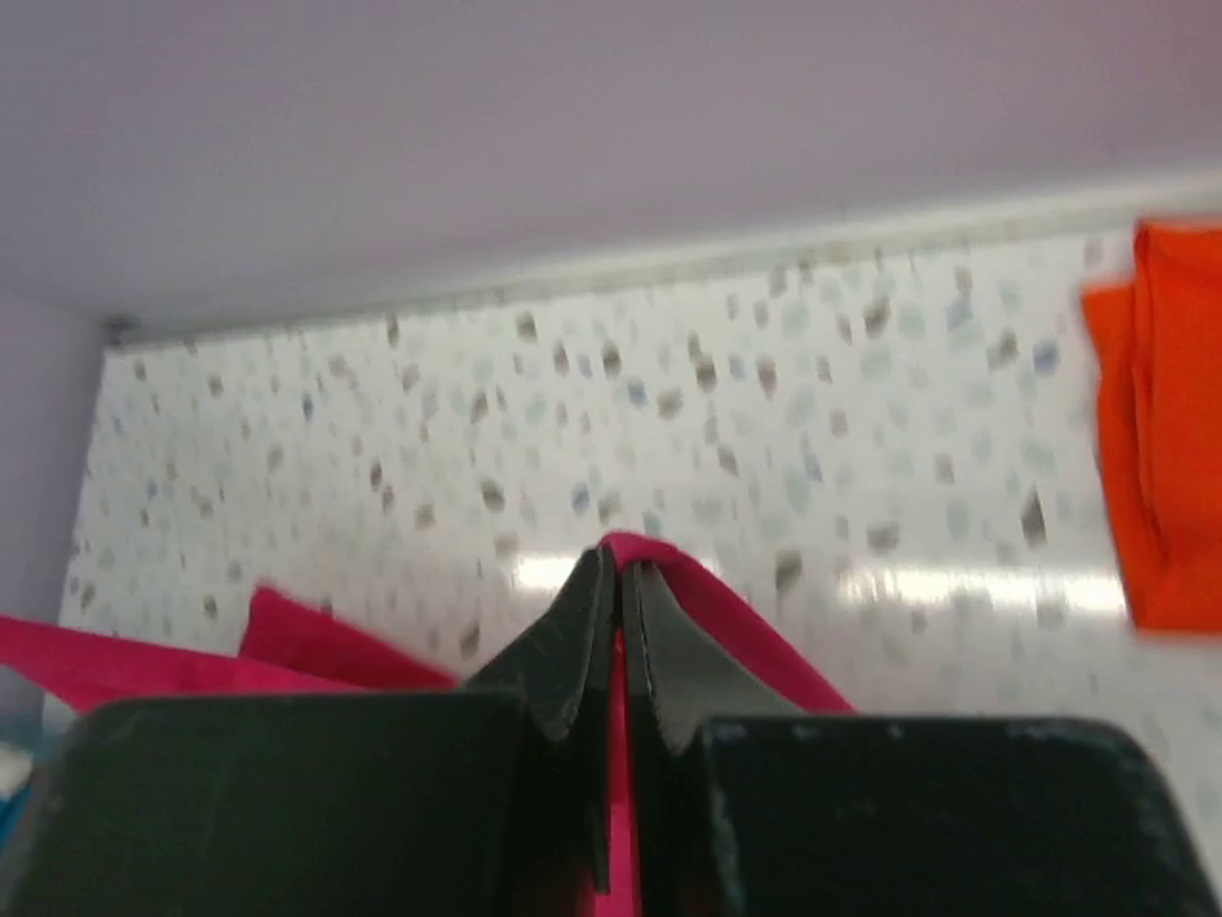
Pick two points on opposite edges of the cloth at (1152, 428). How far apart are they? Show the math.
Physical size ≈ 20.4 cm
Edge pixels: (1152, 222), (1152, 629)
Apparent size = 629 − 222 = 407 px
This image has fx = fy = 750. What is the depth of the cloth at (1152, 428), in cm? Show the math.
Depth = focal length × physical size / apparent size = 750 × 20.4 / 407 = 37.6 cm
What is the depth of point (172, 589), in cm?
66.5
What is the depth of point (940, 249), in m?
0.452
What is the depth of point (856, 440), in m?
0.451
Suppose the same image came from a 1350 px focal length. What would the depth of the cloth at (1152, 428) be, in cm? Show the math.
Depth = focal length × physical size / apparent size = 1350 × 20.4 / 407 = 67.7 cm
